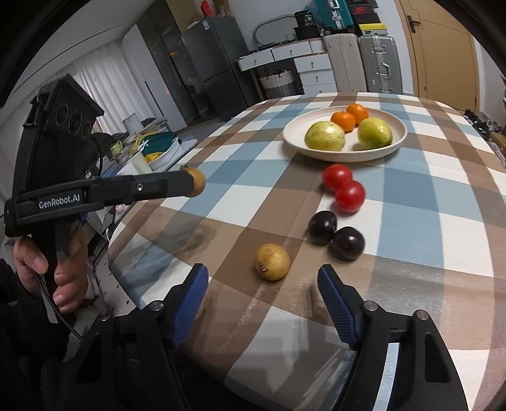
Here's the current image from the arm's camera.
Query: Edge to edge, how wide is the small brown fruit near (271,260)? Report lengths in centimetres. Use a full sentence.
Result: To fit around the small brown fruit near (271,260), the fingers should spread 2.7 centimetres.
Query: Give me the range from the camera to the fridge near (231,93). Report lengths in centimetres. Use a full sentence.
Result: From the viewpoint of this photo, the fridge near (231,93) is 196.5 centimetres away.
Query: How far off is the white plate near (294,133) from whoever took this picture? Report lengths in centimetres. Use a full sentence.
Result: The camera is separated from the white plate near (294,133) by 30.1 centimetres.
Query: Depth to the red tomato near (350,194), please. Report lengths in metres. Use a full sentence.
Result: The estimated depth of the red tomato near (350,194) from the camera is 0.158 metres.
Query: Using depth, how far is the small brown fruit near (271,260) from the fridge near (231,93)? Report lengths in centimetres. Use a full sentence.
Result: From the small brown fruit near (271,260) to the fridge near (231,93) it is 242.2 centimetres.
